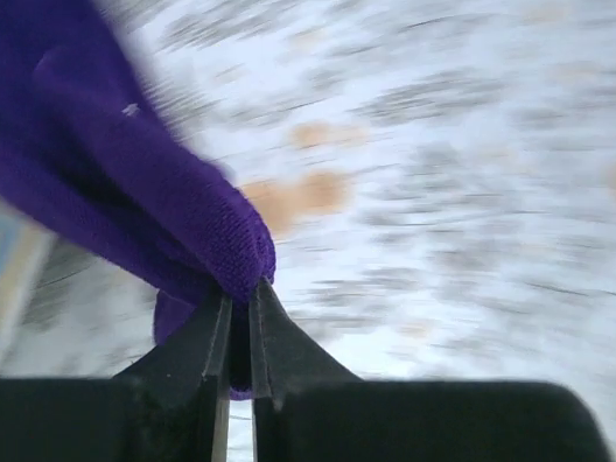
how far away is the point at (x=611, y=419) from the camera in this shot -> 0.342 metres
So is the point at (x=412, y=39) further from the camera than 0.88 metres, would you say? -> No
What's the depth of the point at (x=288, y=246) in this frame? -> 0.313 metres
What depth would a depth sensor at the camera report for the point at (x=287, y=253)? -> 0.311 metres
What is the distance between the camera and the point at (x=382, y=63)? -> 0.349 metres
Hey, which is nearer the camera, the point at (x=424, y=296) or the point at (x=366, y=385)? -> The point at (x=366, y=385)
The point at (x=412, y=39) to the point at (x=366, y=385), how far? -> 0.360 metres
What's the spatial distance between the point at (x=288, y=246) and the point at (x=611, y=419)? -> 0.233 metres
